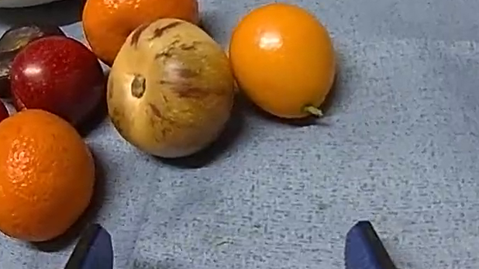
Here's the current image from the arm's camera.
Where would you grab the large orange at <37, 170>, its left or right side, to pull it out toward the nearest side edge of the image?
left

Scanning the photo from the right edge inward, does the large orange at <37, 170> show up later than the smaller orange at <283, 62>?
yes

